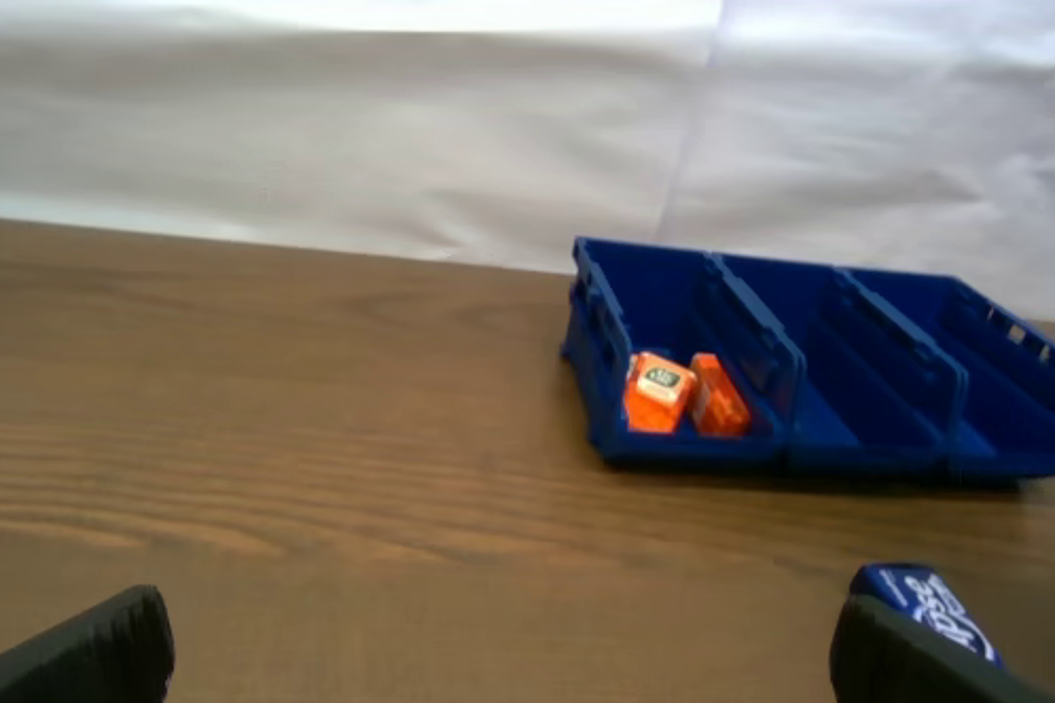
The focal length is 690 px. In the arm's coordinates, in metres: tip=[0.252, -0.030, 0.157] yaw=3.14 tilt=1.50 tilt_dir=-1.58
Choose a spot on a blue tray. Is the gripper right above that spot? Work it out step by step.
Blue tray: at (882, 456)
Where the gripper would land: below the image
Gap right in the image ≈ 0.229 m
Gap up in the image ≈ 0.260 m
Image right, in the arm's axes = (cos(yaw), sin(yaw)) = (cos(3.14), sin(3.14)) = (-1.000, 0.002)
Image up, in the arm's axes = (-sin(yaw), cos(yaw)) = (-0.002, -1.000)
Move = gap right × image right + gap up × image up = 0.229 × (-1.000, 0.002) + 0.260 × (-0.002, -1.000) = (-0.230, -0.260) m
Target = tip + move = (0.252, -0.030) + (-0.230, -0.260) = (0.022, -0.290) m
Distance to move = √((-0.230)² + (-0.260)²) = 0.347 m
Lined up (within 0.02 m)? 0.347 ≥ 0.02, so no
